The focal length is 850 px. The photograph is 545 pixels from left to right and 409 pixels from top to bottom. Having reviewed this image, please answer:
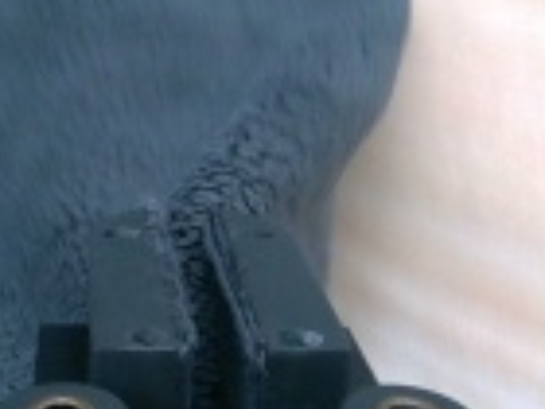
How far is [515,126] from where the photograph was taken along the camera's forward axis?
0.718ft

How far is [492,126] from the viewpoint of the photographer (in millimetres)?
219

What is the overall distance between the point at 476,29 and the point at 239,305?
6.80 inches

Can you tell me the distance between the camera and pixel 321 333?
3.17 inches

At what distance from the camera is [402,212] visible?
20.4 centimetres

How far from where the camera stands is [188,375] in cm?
7.9

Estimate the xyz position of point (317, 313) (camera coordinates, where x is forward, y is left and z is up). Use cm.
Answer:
(8.4, -0.4, -1.1)

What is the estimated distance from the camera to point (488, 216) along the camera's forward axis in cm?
20.3

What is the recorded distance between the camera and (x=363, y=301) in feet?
0.62

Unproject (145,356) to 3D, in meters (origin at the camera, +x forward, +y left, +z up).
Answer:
(0.077, 0.012, -0.014)

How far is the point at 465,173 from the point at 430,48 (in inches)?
1.68

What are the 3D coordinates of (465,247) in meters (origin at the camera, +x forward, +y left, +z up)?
(0.198, -0.041, -0.010)

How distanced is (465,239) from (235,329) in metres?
0.12

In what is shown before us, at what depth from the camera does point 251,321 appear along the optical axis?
0.08m

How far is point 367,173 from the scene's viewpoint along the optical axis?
212mm
